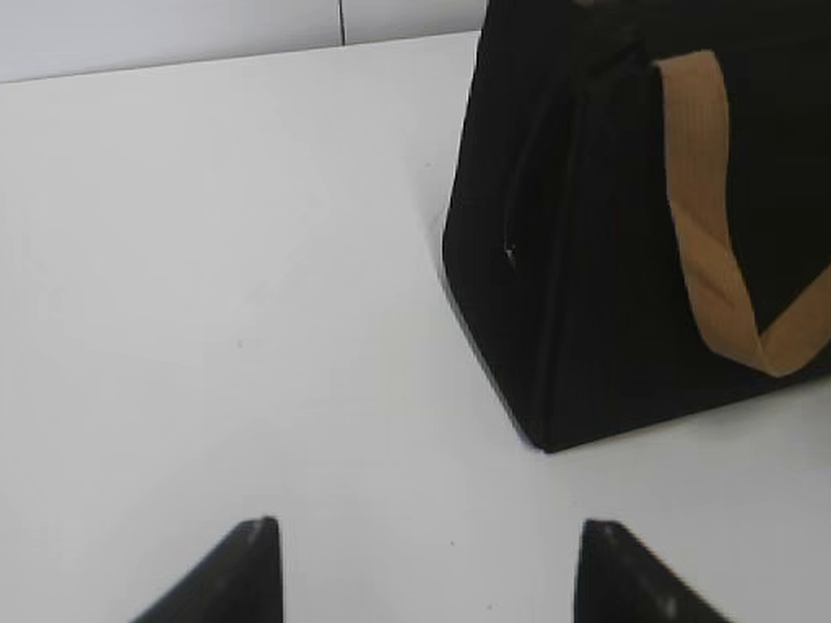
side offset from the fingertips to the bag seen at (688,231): Right by 10.5cm
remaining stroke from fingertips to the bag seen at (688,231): 21.9cm
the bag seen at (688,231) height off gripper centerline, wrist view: Up by 1.1cm
